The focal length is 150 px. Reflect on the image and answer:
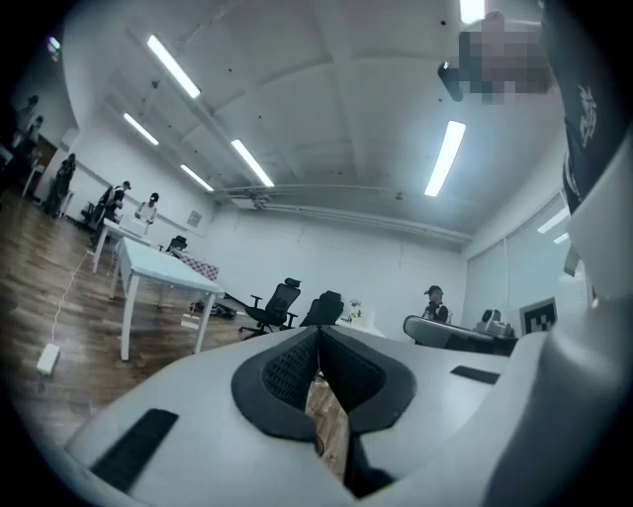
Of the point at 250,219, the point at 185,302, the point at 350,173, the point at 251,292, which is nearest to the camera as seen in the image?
the point at 185,302

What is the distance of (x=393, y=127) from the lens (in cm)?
196.0

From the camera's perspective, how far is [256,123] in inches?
95.53

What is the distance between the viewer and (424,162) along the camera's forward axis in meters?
2.300

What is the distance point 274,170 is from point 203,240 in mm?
4323

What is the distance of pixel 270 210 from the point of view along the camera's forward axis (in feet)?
15.625

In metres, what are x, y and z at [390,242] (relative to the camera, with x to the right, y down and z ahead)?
(1.681, -0.267, 3.225)

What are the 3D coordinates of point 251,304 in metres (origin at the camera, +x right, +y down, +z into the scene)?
(-1.757, 1.370, 3.720)

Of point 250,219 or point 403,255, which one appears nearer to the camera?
point 403,255

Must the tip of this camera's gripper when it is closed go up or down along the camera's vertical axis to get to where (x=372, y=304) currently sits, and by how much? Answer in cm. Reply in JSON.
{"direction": "down", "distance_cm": 99.2}

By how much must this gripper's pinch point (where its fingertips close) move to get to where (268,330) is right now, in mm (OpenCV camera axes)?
(-952, 1440, 2539)

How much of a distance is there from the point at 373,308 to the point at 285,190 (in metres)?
3.737

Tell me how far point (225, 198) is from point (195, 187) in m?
1.237

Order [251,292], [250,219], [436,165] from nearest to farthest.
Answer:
[436,165], [251,292], [250,219]

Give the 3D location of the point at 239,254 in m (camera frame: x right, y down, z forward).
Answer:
(-2.461, 0.041, 4.453)

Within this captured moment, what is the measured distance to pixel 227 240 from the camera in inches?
192.23

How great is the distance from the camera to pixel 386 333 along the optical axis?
8.513 feet

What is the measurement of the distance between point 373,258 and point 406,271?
75.8 centimetres

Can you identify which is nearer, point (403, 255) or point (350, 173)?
point (403, 255)

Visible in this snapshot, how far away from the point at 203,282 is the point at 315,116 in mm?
3175

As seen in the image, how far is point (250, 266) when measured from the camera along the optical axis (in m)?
4.163

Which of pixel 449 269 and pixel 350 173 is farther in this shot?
pixel 350 173

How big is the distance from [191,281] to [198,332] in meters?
0.558

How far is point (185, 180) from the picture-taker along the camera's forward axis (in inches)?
158.01

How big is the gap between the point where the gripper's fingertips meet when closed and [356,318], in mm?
2135

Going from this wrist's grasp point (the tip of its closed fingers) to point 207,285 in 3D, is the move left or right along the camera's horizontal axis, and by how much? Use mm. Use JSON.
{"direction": "left", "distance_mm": 1029}

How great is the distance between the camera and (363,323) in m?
2.086
